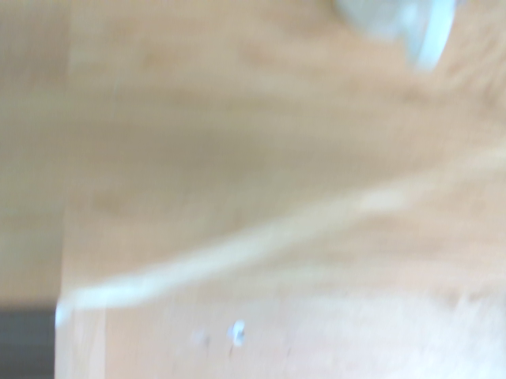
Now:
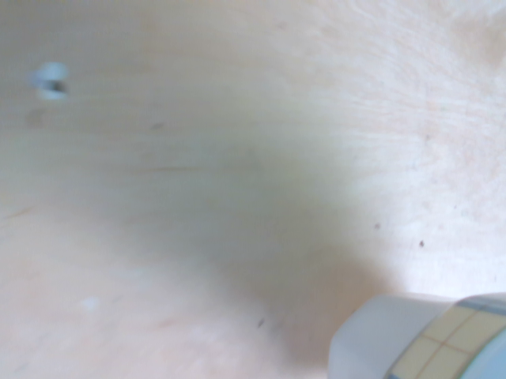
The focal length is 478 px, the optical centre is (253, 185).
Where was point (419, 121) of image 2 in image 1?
[426, 336]
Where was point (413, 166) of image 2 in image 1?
[425, 359]
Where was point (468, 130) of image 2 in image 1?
[450, 335]
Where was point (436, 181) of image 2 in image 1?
[437, 364]
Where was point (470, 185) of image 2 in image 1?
[454, 363]
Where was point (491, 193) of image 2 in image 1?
[465, 366]
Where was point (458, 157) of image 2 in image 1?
[447, 349]
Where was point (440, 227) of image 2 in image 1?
out of view
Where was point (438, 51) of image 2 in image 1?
[432, 302]
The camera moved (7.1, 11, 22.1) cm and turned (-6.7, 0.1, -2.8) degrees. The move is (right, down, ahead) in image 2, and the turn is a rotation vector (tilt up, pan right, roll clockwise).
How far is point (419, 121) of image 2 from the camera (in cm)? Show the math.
In image 1: (426, 336)
Lens distortion: small
With the camera's turn undone = (426, 336) rotated by (6.7, -0.1, 2.8) degrees = (414, 284)
Parallax in y = 284 - 121 = 163 px
Pixels from centre = 284 - 185 = 99 px
Depth = (focal length · move down - pixels from centre · move ahead) / parallax = (478 · 11 - 99 · 22.1) / 163 = (5258 - 2187.9) / 163 = 3070.1 / 163 = 18.8 cm
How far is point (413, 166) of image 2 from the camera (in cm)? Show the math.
In image 1: (425, 359)
Lens distortion: small
With the camera's turn undone = (425, 359) rotated by (6.7, -0.1, 2.8) degrees = (411, 306)
Parallax in y = 306 - 166 = 140 px
Pixels from centre = 306 - 185 = 121 px
Depth = (focal length · move down - pixels from centre · move ahead) / parallax = (478 · 11 - 121 · 22.1) / 140 = (5258 - 2674.1) / 140 = 2583.9 / 140 = 18.5 cm
